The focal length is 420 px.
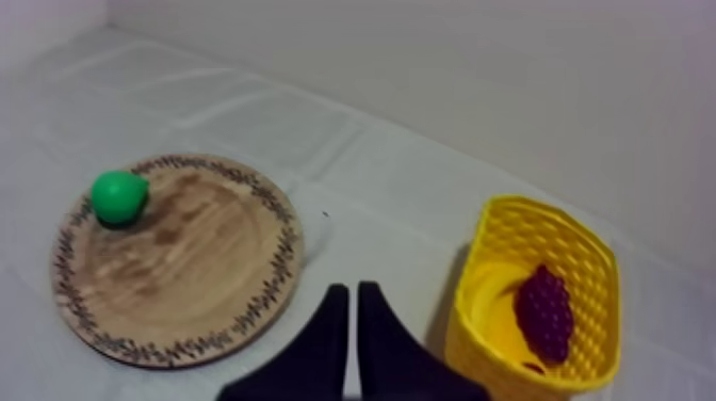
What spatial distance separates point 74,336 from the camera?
33.2 cm

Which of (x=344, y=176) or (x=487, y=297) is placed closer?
(x=487, y=297)

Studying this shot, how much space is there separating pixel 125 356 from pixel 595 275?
0.520 meters

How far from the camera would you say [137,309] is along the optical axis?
14.60 inches

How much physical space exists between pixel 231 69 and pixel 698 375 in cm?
95.0

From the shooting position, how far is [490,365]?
319mm

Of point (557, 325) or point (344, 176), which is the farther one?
point (344, 176)

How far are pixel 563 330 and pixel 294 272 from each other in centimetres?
30.6

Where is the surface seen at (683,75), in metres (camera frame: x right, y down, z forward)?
(0.457, -0.185, 0.456)

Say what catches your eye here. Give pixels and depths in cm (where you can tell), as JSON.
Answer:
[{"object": "basket", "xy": [486, 321]}, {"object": "board", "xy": [202, 256], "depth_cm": 43.7}, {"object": "pear", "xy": [116, 195], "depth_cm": 41.0}, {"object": "grapes", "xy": [542, 310], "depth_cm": 42.7}]

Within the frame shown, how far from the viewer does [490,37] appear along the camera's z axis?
21.93 inches

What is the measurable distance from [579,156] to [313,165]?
412 millimetres

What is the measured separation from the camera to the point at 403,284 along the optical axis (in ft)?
1.545

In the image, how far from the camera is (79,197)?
454mm

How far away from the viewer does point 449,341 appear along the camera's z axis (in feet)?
1.230

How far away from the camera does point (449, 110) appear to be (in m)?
0.645

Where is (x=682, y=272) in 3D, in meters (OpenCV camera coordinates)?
(0.561, 0.126, 0.581)
